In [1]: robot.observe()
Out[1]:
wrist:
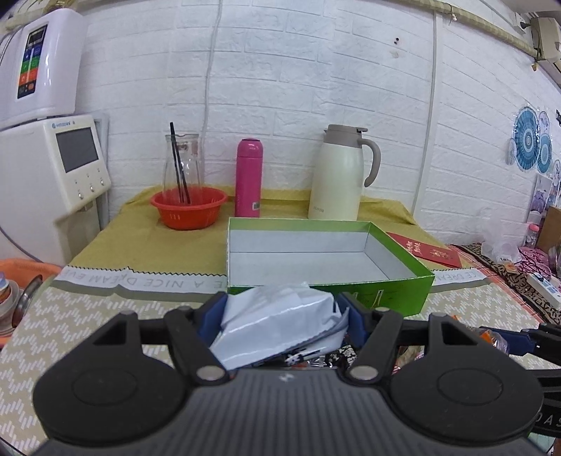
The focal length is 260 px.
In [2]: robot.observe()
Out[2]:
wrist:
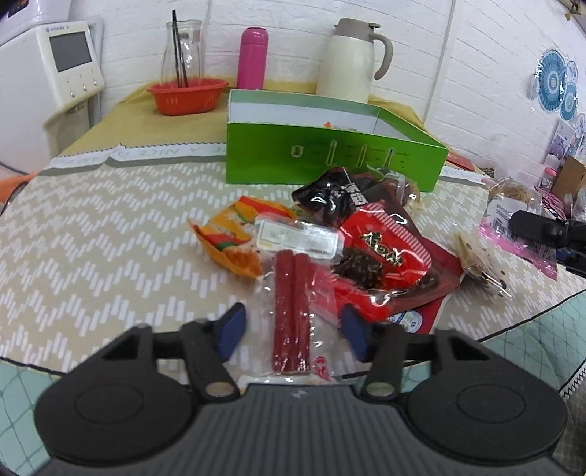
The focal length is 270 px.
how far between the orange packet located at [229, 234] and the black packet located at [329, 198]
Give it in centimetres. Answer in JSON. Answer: {"answer_cm": 8.5}
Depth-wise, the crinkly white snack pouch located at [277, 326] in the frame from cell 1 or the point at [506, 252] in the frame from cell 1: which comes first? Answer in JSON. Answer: {"answer": "crinkly white snack pouch located at [277, 326] in the frame from cell 1"}
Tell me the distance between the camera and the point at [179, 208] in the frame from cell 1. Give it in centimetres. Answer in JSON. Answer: {"answer_cm": 48.7}
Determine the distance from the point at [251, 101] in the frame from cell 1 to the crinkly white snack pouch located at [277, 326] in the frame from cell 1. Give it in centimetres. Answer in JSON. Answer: {"answer_cm": 62.1}
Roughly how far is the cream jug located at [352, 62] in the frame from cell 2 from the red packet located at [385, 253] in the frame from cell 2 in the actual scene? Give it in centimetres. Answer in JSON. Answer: {"answer_cm": 52.4}
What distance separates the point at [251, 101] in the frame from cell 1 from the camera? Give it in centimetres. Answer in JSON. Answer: {"answer_cm": 60.2}
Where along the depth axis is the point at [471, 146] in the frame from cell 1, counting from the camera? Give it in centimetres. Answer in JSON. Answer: {"answer_cm": 74.1}
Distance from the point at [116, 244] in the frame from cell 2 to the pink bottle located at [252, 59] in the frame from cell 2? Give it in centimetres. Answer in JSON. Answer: {"answer_cm": 50.3}
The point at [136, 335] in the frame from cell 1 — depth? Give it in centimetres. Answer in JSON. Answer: {"answer_cm": 7.1}
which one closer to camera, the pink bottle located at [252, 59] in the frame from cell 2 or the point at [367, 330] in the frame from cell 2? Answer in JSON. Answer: {"answer": "point at [367, 330] in the frame from cell 2"}
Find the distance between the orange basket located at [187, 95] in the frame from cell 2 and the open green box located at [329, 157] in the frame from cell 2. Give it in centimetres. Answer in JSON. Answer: {"answer_cm": 35.0}
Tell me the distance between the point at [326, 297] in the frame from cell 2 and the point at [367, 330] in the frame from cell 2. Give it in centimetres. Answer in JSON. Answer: {"answer_cm": 4.9}
